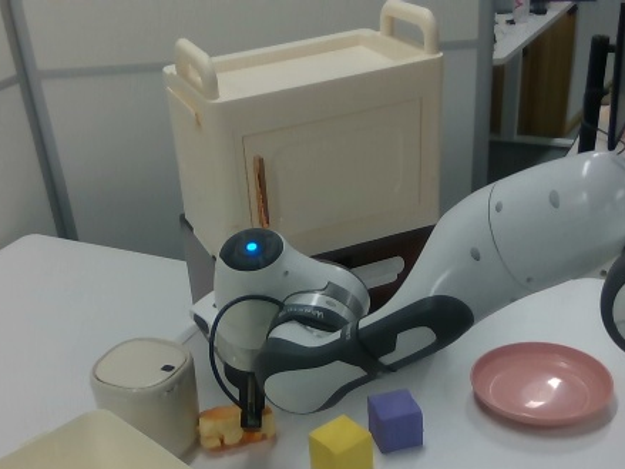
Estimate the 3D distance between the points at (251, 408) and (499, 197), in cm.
46.9
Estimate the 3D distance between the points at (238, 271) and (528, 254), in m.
0.312
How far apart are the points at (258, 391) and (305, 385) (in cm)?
21.8
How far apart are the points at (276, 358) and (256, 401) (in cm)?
22.8
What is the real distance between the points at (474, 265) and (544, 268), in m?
0.061
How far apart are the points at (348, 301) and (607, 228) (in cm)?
30.5
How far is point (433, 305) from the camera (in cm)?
80.2
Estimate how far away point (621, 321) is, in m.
0.677
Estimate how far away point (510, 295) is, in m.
0.803
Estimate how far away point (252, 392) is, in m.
1.108
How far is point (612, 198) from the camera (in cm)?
71.8
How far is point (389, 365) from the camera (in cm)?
86.1
